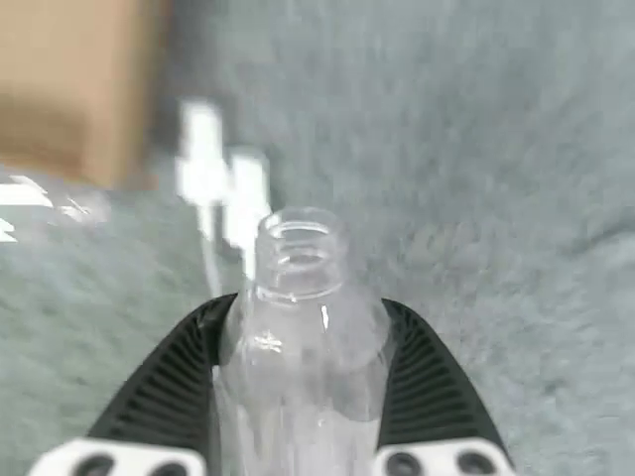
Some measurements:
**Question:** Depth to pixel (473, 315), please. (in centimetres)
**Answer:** 25.6 cm.

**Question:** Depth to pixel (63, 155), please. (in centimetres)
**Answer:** 20.6 cm.

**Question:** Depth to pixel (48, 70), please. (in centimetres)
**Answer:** 20.1 cm.

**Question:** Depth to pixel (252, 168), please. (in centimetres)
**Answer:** 21.8 cm.

